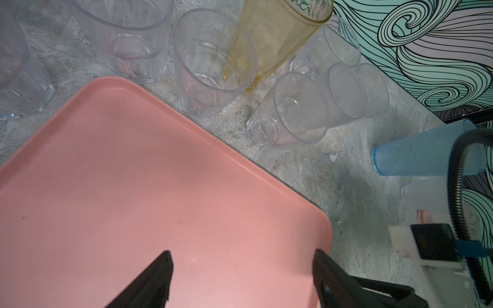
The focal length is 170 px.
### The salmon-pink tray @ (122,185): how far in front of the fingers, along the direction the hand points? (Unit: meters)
about 0.09 m

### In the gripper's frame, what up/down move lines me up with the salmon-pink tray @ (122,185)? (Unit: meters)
down by 0.02 m

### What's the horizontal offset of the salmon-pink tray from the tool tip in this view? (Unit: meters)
left by 0.13 m

